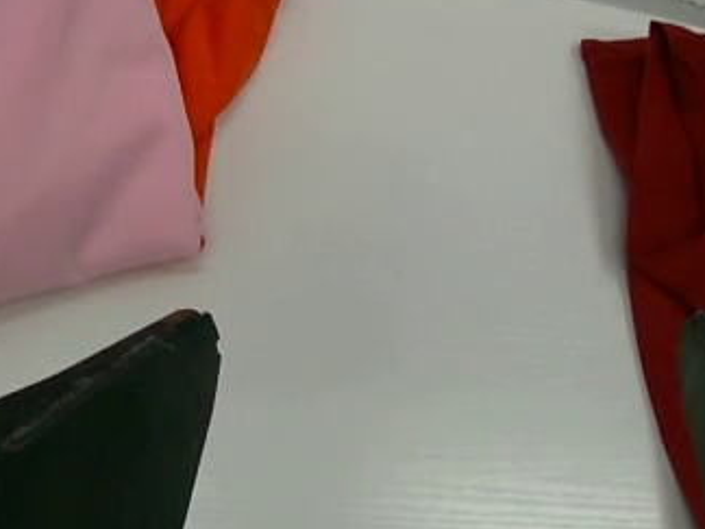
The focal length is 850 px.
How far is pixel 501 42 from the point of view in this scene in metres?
0.51

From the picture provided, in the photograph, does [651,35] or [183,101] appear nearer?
[183,101]

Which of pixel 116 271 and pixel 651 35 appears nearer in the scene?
pixel 116 271

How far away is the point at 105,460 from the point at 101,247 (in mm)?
289

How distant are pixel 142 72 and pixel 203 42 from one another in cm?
6.5

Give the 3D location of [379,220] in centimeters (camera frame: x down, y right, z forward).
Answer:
(-2.3, 1.5, 45.4)

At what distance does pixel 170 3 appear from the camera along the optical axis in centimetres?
45.1

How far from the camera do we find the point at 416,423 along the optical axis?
1.385 feet

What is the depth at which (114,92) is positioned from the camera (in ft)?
1.24

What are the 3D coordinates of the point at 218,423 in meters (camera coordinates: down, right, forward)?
(0.072, -0.059, 0.404)

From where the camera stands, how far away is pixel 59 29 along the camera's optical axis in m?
0.38

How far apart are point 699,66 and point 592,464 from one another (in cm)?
25.5

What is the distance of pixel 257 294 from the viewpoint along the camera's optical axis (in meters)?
0.43

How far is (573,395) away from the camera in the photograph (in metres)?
0.44

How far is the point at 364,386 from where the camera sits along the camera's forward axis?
1.389ft

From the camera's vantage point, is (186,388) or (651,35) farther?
(651,35)

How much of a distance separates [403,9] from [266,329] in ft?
0.69

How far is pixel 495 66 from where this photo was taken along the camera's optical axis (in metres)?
0.50

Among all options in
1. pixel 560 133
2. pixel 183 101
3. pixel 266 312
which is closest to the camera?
pixel 183 101

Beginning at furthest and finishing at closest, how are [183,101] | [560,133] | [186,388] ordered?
[560,133], [183,101], [186,388]

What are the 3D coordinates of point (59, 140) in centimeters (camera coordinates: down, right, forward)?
(-5.2, -11.9, 37.1)

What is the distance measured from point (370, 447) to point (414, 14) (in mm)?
255

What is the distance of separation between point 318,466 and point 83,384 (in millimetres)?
306
